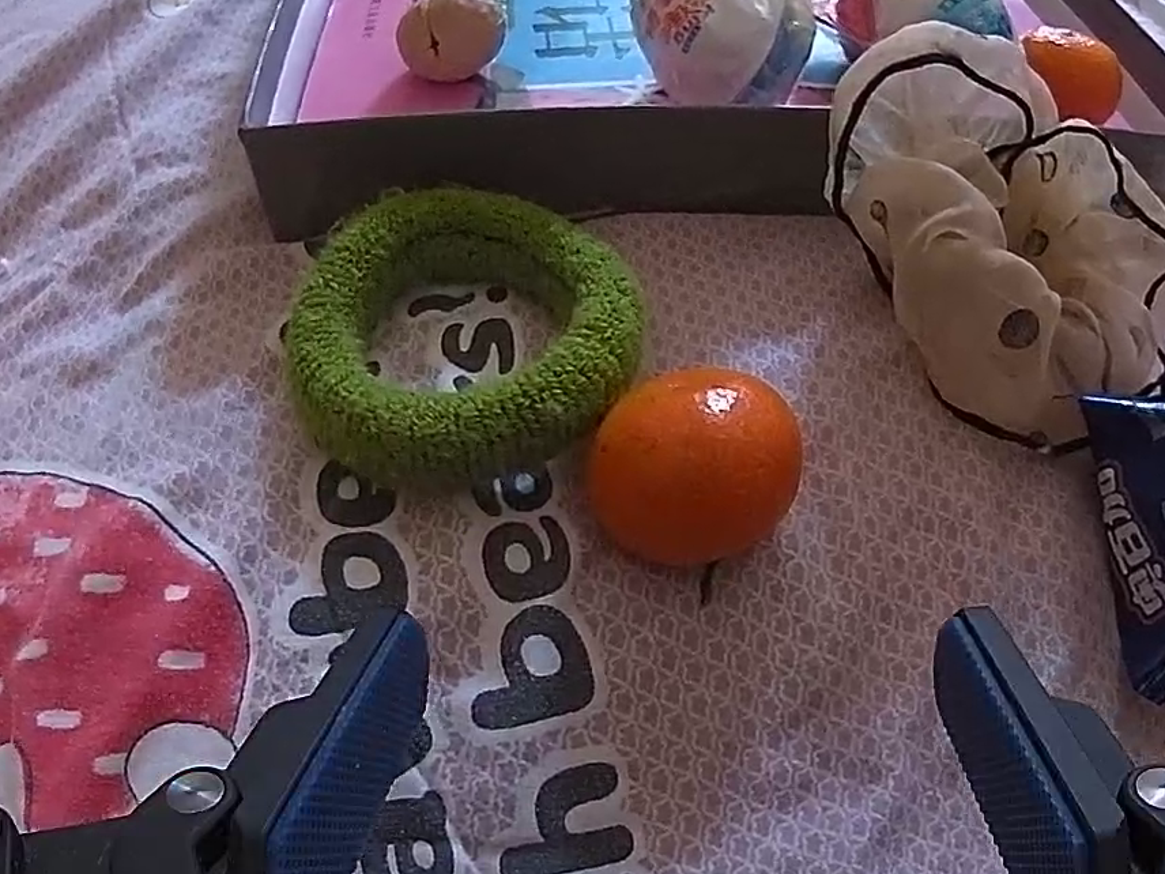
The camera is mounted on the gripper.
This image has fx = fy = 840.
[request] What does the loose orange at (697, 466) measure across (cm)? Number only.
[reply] 3.6
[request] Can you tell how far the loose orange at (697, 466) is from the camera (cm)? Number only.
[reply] 13.9
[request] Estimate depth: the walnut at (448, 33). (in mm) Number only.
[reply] 212
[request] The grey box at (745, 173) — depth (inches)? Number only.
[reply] 8.1
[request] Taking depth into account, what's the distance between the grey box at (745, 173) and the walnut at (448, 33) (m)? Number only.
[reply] 0.093
